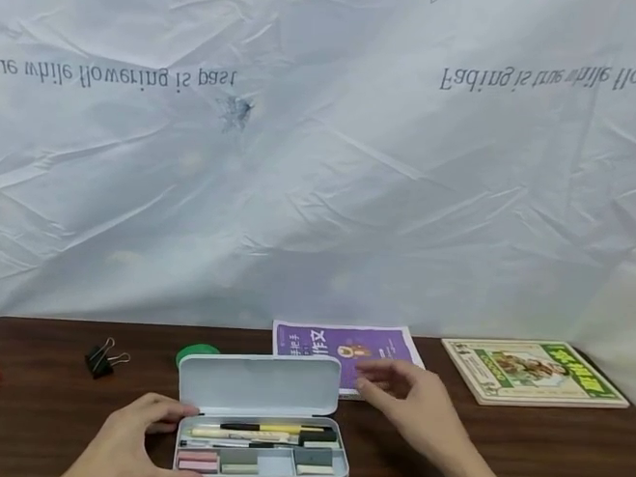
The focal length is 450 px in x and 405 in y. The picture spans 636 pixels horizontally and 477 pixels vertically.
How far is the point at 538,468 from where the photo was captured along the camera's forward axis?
0.59 m

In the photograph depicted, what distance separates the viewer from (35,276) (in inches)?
24.38

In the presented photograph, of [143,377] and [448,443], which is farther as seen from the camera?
[143,377]

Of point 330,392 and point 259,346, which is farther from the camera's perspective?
point 259,346

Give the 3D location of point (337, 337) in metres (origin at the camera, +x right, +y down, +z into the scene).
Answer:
(0.031, 0.178, 0.732)

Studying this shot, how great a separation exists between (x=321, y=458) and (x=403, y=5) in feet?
1.85

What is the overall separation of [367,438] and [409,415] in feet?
0.34

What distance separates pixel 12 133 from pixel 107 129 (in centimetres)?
11.7

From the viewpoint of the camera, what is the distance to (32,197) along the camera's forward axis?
0.54 m

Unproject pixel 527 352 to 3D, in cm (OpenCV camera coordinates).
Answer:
(32.9, 20.4, 77.5)

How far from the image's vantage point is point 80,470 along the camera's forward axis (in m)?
0.41

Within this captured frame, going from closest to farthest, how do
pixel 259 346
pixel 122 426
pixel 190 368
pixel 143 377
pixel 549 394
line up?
pixel 122 426 → pixel 190 368 → pixel 143 377 → pixel 549 394 → pixel 259 346

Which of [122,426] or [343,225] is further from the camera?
[343,225]

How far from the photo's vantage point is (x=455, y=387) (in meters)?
0.68

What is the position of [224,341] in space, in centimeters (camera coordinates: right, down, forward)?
(-16.2, 20.0, 76.1)

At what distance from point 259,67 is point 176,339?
19.48 inches

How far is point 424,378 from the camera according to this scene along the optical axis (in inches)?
21.27

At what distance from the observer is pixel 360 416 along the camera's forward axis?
60.2cm

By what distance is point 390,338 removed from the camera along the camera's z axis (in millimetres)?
745

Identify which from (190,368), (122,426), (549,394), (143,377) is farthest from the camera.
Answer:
(549,394)

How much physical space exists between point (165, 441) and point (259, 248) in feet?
0.99

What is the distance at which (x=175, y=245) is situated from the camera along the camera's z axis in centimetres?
63.0

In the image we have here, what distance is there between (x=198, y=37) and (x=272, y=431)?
0.51 m
